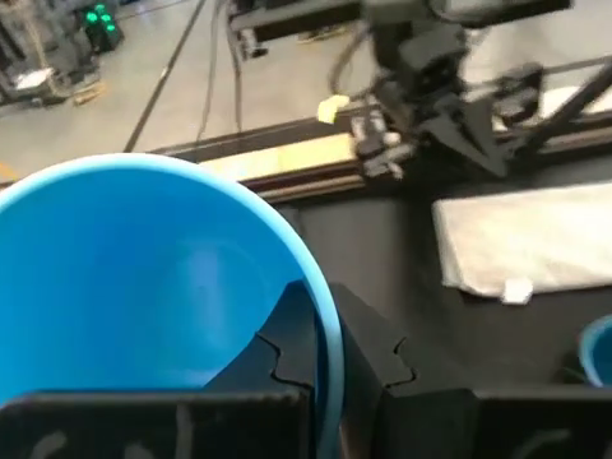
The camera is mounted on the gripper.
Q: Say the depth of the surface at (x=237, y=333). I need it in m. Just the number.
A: 0.155
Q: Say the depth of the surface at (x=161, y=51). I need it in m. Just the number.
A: 4.180
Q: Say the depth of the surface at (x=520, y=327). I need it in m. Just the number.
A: 0.439
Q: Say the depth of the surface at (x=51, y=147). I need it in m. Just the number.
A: 3.122
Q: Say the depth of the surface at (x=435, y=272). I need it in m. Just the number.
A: 0.508
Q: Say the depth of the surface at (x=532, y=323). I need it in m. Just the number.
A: 0.438
